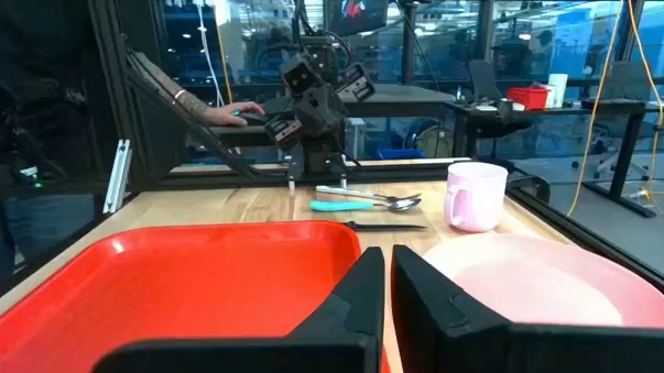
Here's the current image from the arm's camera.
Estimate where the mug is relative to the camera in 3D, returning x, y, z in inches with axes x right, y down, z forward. (7.0, -1.0, 19.7)
